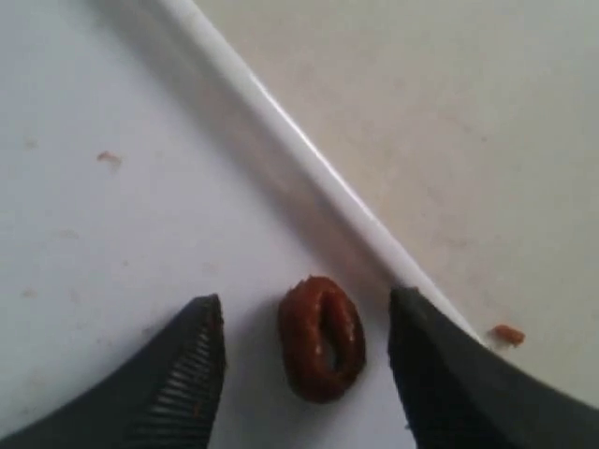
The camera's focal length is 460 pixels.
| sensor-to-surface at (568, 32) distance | 138 mm |
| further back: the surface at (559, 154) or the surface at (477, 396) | the surface at (559, 154) |
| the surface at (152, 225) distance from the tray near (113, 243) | 11 mm |
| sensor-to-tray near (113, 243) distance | 123 mm |
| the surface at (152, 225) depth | 124 mm |
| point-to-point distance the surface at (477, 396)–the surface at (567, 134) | 102 mm |
